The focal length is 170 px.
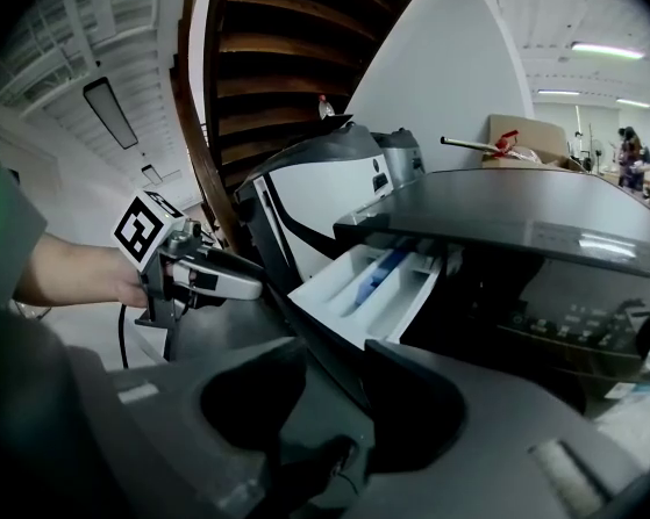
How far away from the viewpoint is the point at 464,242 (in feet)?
0.494

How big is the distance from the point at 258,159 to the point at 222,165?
400 mm

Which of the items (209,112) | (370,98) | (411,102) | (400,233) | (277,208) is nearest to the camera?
(400,233)

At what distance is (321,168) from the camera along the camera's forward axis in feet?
1.625

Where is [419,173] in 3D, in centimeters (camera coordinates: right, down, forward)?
(67.6, -62.1, 108.6)

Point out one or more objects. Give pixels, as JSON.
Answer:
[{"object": "drawer", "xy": [369, 288]}]

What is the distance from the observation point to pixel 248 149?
132.3cm

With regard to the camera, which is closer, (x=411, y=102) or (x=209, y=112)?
(x=209, y=112)

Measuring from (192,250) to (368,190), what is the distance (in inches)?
21.45

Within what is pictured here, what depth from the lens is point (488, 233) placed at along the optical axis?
13.9 centimetres

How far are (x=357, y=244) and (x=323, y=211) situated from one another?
306 mm

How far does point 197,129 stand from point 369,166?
1.500 m

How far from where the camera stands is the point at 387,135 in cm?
97.2

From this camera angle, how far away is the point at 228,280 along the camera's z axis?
0.196 meters

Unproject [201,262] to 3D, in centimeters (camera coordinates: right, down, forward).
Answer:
(-15.2, 0.5, 19.2)

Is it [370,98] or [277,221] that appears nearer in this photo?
[277,221]

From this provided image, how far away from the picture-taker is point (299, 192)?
1.841 feet

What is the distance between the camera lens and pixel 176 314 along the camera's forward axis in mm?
191
